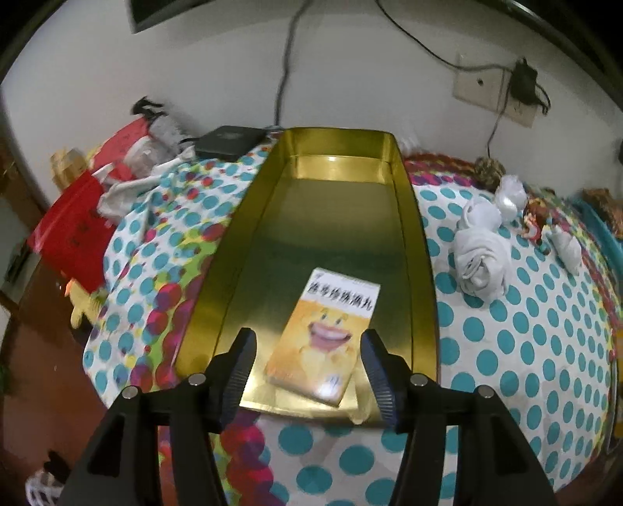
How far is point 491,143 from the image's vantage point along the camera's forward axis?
0.30 m

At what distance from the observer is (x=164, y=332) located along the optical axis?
0.19 meters

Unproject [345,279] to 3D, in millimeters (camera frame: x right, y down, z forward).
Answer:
(27, 8, 171)

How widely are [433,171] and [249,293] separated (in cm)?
32.5

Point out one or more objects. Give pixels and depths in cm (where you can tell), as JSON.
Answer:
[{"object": "yellow medicine box", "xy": [323, 335], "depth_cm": 14.8}, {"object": "long gold tin tray", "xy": [401, 183]}]

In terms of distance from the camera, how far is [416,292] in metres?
0.18

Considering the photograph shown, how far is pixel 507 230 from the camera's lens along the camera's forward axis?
0.24m

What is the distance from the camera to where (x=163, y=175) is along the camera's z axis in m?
0.34

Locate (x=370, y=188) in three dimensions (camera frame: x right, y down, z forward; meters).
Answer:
(0.080, -0.102, 0.287)

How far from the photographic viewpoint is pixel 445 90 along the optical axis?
0.26 meters

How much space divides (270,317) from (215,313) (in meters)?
0.05

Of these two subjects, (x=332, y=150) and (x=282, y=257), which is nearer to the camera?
(x=282, y=257)

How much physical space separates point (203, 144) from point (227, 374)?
42.4 cm

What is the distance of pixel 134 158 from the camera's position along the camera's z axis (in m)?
0.32

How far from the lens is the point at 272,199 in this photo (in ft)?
0.93

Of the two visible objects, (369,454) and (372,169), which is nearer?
(369,454)

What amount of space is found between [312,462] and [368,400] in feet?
0.20

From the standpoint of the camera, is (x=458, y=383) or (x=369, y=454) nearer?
(x=369, y=454)
